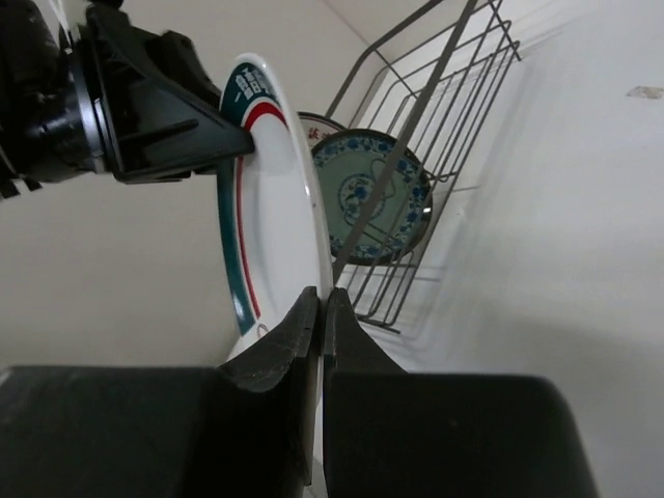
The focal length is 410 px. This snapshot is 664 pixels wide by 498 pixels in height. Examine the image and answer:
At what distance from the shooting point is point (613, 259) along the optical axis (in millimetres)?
269

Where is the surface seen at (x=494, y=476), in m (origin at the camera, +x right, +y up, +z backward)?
(0.011, -0.016, -0.028)

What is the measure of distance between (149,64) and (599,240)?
1.030 feet

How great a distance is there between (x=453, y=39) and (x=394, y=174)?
0.472 ft

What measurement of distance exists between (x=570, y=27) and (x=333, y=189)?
0.317 m

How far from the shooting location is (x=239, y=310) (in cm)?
27.1

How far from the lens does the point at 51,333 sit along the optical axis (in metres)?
0.598

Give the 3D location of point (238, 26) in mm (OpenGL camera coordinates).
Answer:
(-186, 395, -727)

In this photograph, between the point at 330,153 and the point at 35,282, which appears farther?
the point at 35,282

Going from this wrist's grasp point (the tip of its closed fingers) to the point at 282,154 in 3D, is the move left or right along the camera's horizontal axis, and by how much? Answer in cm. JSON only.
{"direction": "left", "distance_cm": 2.3}

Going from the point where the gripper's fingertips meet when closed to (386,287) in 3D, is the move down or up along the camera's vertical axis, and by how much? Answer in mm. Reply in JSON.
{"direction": "down", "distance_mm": 27}

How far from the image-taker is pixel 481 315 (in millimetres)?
329

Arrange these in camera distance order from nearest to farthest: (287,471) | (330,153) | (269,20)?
(287,471) → (330,153) → (269,20)

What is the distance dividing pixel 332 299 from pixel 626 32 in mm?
423

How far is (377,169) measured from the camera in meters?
0.452

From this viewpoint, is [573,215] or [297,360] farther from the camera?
[573,215]

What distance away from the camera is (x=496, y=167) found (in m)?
0.415

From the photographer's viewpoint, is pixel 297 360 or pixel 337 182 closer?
pixel 297 360

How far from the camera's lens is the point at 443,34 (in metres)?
0.726

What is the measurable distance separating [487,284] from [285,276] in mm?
198

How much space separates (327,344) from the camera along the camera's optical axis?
9.2 cm

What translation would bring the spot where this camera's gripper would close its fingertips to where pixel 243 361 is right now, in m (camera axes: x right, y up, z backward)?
(-0.014, -0.004, 0.068)

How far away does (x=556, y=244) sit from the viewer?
12.20 inches

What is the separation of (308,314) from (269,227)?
0.126m

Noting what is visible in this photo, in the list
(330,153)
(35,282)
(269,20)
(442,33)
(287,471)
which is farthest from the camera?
(269,20)

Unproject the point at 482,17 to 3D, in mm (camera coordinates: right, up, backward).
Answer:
(223, 360, -634)

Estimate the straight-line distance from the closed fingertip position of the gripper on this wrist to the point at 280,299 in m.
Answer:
0.085
